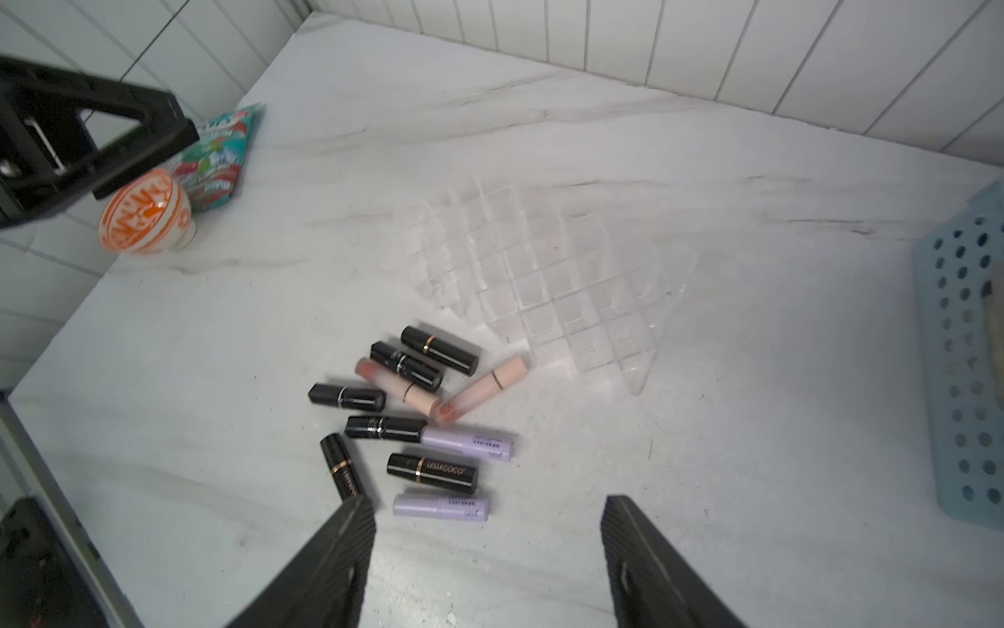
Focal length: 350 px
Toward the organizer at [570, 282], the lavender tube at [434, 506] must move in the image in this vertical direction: up.
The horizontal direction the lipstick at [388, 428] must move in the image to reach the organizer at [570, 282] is right.
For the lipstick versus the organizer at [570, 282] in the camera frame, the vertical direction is down.
